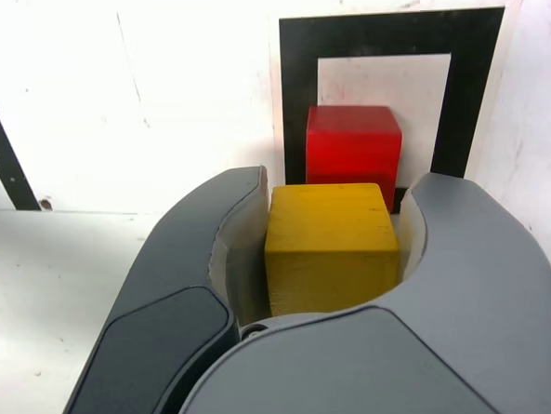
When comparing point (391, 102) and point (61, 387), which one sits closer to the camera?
point (391, 102)

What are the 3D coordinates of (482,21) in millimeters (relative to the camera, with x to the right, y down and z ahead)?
(91, -81, 159)

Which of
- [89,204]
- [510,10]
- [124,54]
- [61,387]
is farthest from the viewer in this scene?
[61,387]

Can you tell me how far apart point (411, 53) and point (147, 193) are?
16.8 cm

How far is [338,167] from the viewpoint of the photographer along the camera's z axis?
0.519ft

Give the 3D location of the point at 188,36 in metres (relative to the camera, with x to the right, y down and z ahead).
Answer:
(-0.043, -0.083, 0.175)

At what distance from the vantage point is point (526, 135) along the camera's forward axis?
183 mm

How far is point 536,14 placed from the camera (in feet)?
0.511

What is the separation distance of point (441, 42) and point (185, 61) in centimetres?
12.3

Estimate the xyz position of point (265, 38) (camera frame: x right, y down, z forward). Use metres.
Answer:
(-0.005, -0.080, 0.172)

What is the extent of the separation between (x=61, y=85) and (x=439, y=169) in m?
0.212

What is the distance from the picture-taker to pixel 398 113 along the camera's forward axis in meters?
0.184

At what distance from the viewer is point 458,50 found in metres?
0.166

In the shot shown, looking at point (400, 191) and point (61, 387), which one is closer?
point (400, 191)

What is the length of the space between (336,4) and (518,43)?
0.083 m

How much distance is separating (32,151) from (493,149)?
0.870 ft

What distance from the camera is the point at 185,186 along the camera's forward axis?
0.221 metres

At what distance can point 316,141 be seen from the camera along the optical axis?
0.154 metres

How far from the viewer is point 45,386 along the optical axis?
36.9 centimetres

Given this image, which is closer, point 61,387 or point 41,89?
point 41,89

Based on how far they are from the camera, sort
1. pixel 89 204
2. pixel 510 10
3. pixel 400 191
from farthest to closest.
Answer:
pixel 89 204, pixel 400 191, pixel 510 10

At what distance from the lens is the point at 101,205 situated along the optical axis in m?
0.236

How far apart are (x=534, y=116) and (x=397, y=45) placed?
7.7 centimetres
